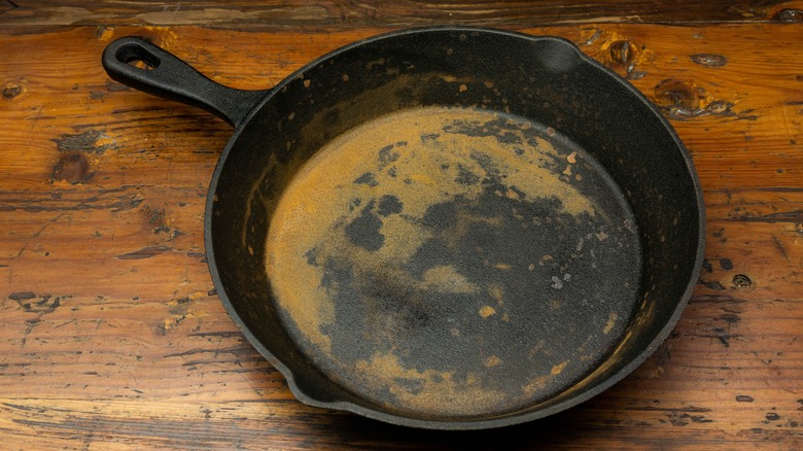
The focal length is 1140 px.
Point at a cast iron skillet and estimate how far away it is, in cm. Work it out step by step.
Location: (445, 221)
Edge pixels: (107, 69), (696, 267)
Size in the image = √((696 - 107)² + (267 - 69)²) = 621 px
True size ≈ 34.3 cm
Distance from the camera = focal length × true size / size in the image = 1140 × 34.3 / 621 = 63.0 cm
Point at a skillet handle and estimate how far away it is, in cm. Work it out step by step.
Location: (176, 79)
Edge pixels: (104, 50), (250, 110)
Size in the image = √((250 - 104)² + (110 - 50)²) = 158 px
True size ≈ 8.5 cm
Distance from the camera = focal length × true size / size in the image = 1140 × 8.5 / 158 = 61.3 cm
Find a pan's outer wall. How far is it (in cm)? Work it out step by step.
Location: (432, 81)
Edge pixels: (210, 188), (696, 176)
Size in the image = √((696 - 210)² + (188 - 176)²) = 486 px
True size ≈ 27.1 cm
Distance from the camera = focal length × true size / size in the image = 1140 × 27.1 / 486 = 63.6 cm
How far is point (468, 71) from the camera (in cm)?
66.7
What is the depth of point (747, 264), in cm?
61.8
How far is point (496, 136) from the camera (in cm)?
67.2
